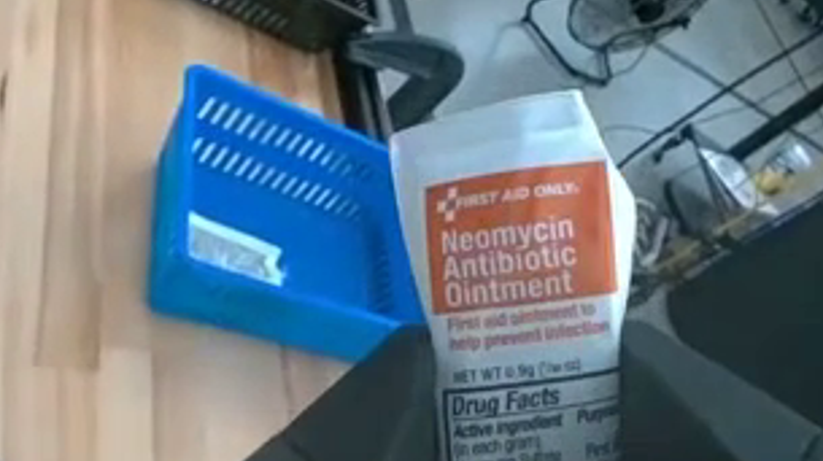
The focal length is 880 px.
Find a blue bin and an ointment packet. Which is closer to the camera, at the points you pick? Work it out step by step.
Blue bin: pixel (276, 219), depth ≈ 45.9 cm
Ointment packet: pixel (519, 354), depth ≈ 9.6 cm
Depths: 9.6 < 45.9
Closer to the camera: ointment packet
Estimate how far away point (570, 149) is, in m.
0.100
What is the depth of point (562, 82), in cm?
299.0
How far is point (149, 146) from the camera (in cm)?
43.4
